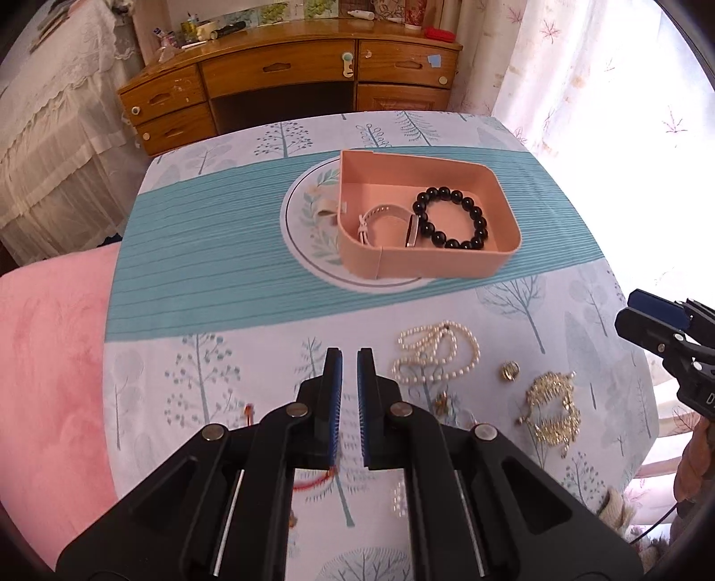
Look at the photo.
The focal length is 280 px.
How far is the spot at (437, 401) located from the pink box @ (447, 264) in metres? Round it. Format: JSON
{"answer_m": 0.12}
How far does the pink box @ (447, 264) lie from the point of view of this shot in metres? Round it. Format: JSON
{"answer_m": 0.23}
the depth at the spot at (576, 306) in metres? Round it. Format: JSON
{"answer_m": 0.24}
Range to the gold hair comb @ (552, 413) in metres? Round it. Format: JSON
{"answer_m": 0.19}
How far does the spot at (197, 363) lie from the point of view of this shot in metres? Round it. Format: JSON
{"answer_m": 0.21}
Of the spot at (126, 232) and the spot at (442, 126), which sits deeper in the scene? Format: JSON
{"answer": "spot at (442, 126)"}
